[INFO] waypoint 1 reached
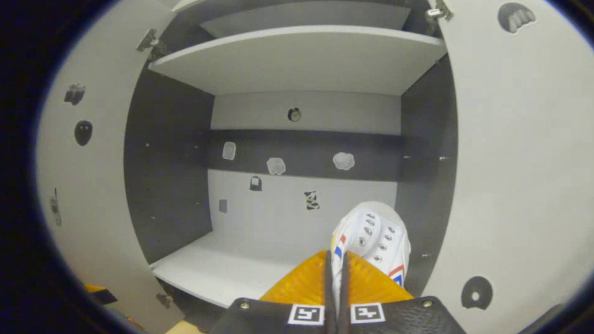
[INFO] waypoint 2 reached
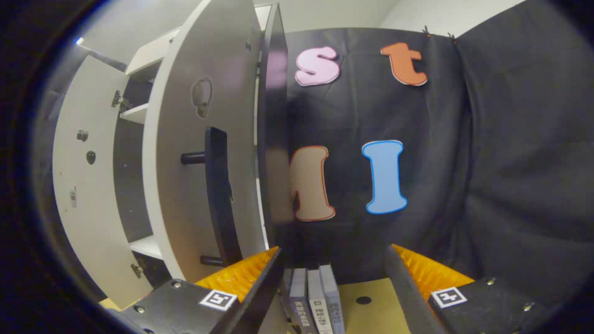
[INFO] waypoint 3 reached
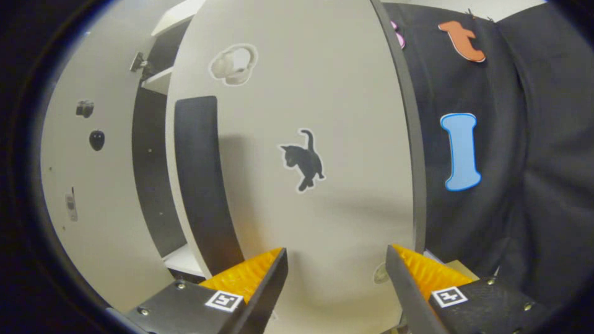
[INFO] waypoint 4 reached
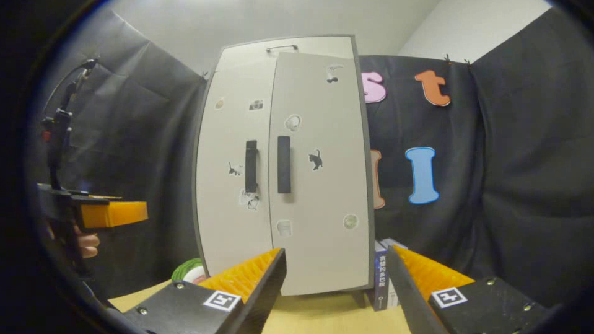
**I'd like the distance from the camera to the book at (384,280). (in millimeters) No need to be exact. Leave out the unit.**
450

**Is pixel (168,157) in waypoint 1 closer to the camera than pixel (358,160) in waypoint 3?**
No.

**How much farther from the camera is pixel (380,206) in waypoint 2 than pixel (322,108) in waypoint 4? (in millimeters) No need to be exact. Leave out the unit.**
194

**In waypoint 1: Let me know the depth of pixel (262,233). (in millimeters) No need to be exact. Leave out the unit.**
501

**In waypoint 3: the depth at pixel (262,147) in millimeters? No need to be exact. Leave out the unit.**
168

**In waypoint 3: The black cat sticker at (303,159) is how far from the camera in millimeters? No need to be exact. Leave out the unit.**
175

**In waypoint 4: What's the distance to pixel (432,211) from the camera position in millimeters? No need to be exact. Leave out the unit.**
791

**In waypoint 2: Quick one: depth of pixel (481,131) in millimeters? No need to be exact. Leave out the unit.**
542

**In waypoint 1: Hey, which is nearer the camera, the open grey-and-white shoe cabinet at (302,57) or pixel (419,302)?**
pixel (419,302)

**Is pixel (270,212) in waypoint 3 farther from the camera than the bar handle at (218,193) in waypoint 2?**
Yes.

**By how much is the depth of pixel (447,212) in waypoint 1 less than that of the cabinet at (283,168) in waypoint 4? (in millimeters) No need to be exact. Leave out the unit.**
263

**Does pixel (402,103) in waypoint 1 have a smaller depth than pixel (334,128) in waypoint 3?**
No.

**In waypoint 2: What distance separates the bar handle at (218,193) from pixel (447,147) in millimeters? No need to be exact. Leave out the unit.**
810

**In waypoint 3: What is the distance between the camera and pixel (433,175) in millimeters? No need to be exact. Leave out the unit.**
560

